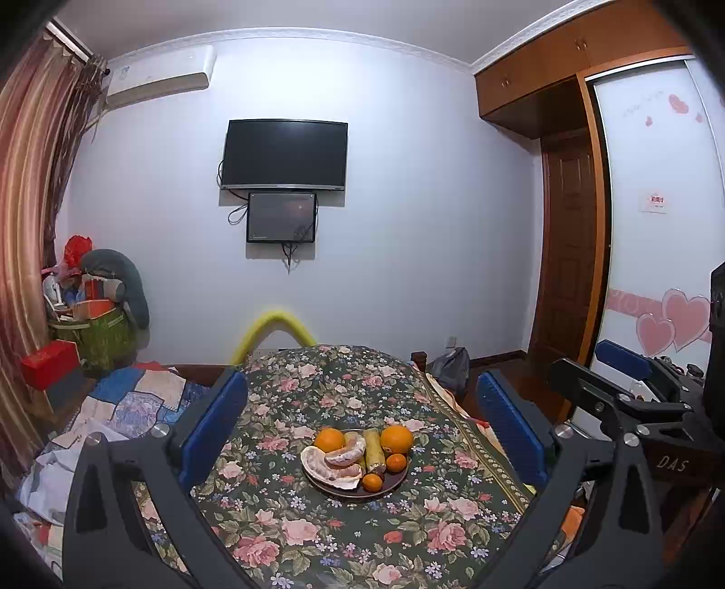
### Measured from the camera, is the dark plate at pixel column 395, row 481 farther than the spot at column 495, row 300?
No

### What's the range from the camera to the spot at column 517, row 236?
2.06 m

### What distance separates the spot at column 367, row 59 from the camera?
1.47 m

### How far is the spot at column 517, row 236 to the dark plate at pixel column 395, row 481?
2.22 m

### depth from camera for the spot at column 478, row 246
1.96 m

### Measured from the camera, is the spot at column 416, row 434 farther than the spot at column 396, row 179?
No

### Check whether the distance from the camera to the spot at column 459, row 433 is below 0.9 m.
Yes

